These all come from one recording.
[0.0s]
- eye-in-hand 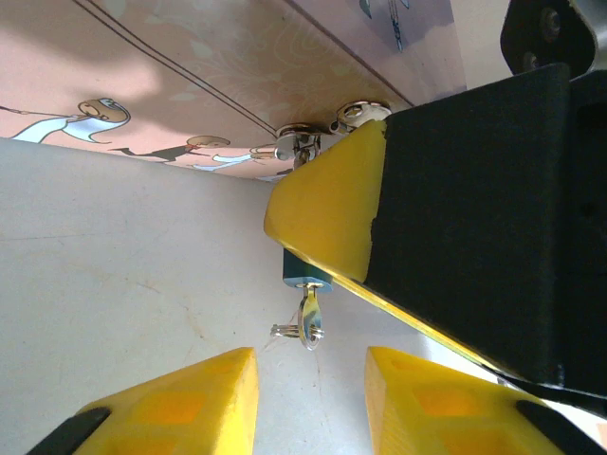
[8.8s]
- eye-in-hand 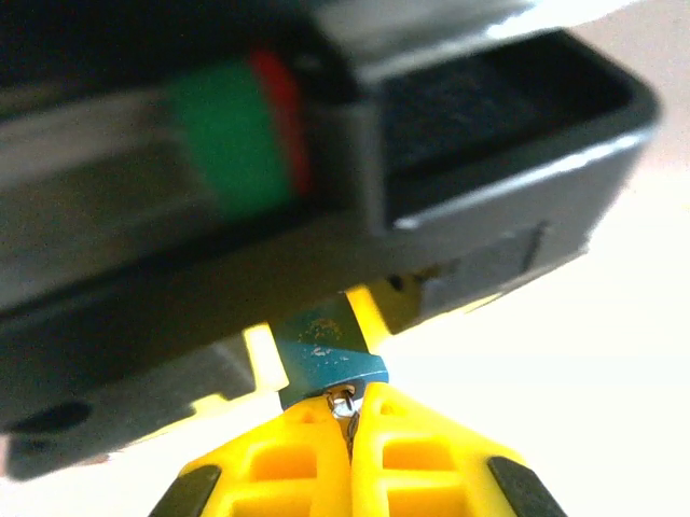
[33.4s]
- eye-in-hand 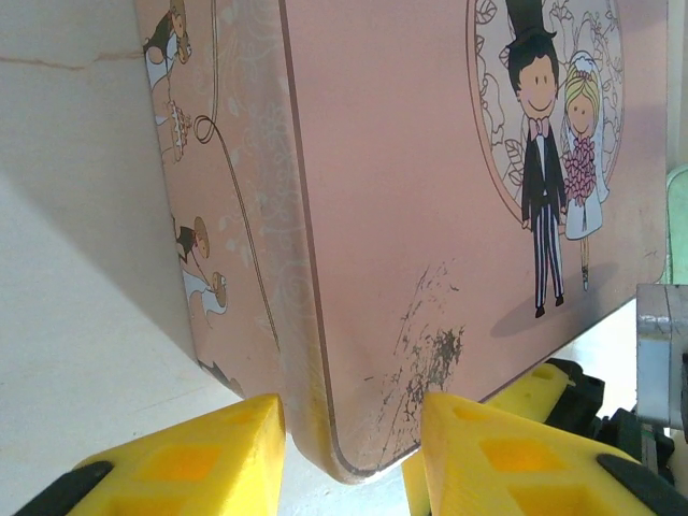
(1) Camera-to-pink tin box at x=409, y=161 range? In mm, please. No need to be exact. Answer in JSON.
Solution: {"result_mm": 99}
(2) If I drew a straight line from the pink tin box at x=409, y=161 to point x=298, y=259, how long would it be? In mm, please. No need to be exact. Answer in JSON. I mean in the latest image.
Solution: {"result_mm": 37}
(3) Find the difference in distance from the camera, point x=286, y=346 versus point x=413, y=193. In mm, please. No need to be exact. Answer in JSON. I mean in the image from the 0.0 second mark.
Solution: {"result_mm": 103}
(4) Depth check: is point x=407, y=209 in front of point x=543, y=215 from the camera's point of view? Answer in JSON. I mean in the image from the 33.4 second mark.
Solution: {"result": true}
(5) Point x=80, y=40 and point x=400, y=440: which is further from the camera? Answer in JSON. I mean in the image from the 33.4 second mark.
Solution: {"result": "point x=80, y=40"}
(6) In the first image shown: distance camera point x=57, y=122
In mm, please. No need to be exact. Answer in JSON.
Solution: {"result_mm": 91}
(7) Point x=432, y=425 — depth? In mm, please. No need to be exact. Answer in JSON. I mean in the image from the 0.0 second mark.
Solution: {"result_mm": 57}
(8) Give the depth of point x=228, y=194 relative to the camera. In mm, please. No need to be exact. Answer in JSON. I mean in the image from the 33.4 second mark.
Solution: {"result_mm": 106}
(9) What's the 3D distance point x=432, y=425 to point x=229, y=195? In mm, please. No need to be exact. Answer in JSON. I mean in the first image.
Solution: {"result_mm": 126}
